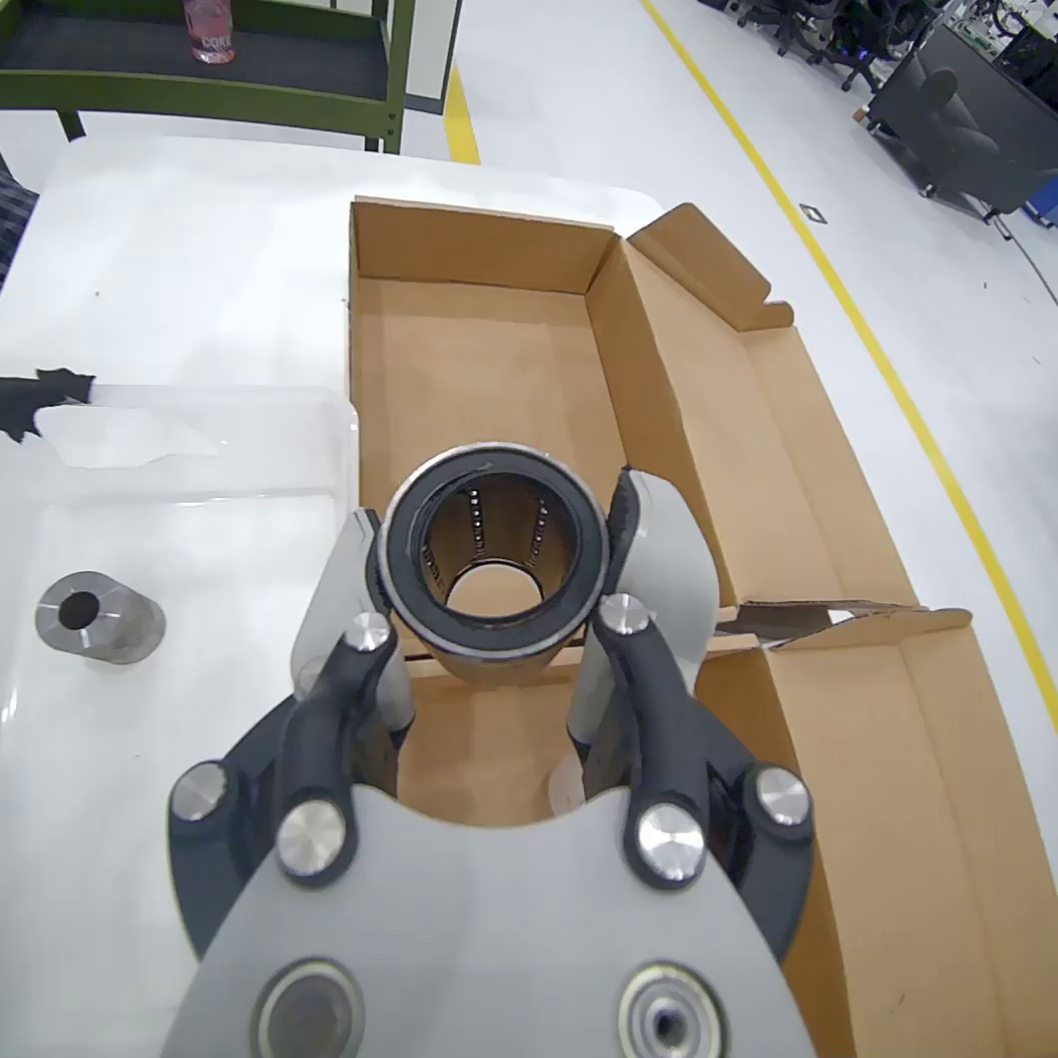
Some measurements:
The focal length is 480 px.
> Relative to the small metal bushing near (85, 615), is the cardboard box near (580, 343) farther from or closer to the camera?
farther
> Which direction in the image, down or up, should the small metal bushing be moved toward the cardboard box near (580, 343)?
up
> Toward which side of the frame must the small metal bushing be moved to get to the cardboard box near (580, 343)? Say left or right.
right
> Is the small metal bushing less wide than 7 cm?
yep
